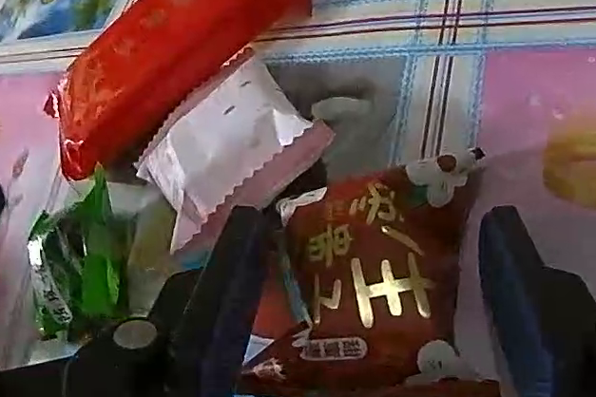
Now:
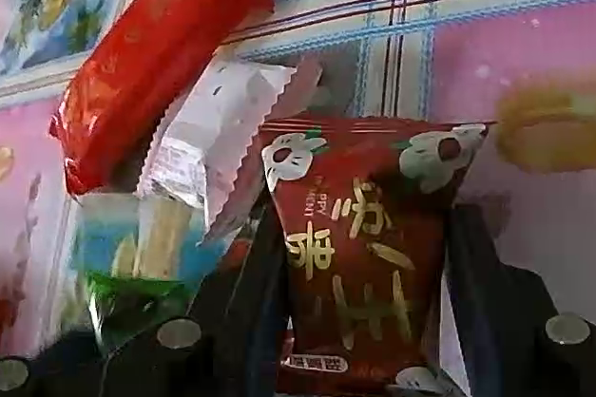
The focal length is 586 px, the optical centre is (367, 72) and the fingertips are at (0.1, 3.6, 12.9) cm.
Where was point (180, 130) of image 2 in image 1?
[196, 124]
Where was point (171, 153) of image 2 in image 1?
[184, 147]
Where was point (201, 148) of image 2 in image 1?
[218, 146]
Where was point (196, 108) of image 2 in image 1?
[217, 104]
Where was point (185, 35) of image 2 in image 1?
[214, 27]
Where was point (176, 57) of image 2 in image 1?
[201, 48]
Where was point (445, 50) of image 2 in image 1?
[497, 77]
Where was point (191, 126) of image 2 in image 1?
[209, 122]
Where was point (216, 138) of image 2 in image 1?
[236, 137]
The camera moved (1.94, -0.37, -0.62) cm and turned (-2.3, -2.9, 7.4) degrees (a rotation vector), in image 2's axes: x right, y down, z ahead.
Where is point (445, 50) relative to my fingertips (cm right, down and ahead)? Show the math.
Match in image 1: (497, 77)
Lens distortion: small
With the camera's turn undone = (497, 77) rotated by (2.3, 2.9, -7.4) degrees = (527, 34)
Disparity in x = 527 - 445 = 82 px
Pixels from centre = 527 - 367 = 160 px
Depth = (focal length × move right - pixels from centre × move ahead) / disparity = (586 × 1.94 - 160 × (-0.62)) / 82 = (1136.84 - (-99.2)) / 82 = 1236.04 / 82 = 15.1 cm
Right of the camera = (x - centre x) × depth / focal length = (445 - 367) × 15.1 / 586 = 2.0 cm
Down from the camera = (y - centre y) × depth / focal length = (50 - 72) × 15.1 / 586 = -0.6 cm
From the fingertips = (right, down, depth) - fingertips = (2.0, -0.6, 15.1) - (0.1, 3.6, 12.9) = (1.9, -4.2, 2.2) cm
Is that point where the fingertips would close? no
